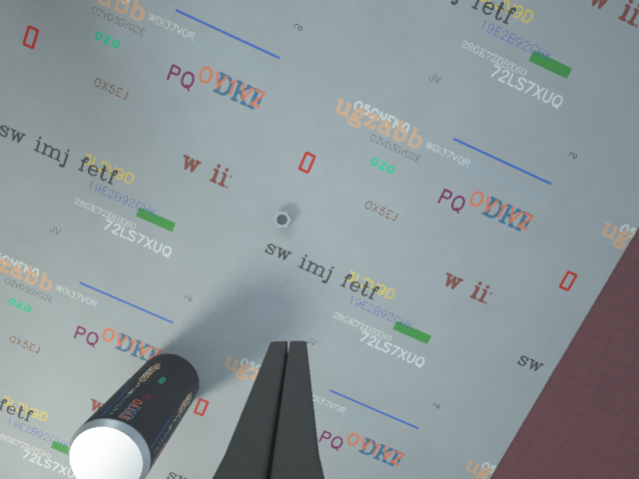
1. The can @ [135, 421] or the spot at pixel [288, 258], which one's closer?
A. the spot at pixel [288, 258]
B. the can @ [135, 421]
B. the can @ [135, 421]
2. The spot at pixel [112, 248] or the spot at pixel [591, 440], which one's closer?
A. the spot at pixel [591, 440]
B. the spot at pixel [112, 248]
B. the spot at pixel [112, 248]
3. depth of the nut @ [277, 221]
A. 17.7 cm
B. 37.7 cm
B. 37.7 cm
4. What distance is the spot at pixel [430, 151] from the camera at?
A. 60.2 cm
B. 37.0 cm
B. 37.0 cm
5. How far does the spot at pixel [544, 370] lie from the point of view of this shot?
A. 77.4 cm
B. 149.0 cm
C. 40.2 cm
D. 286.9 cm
C. 40.2 cm
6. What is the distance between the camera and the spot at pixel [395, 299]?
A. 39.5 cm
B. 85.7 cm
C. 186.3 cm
A. 39.5 cm
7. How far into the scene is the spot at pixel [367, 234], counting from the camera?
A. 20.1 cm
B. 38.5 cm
B. 38.5 cm
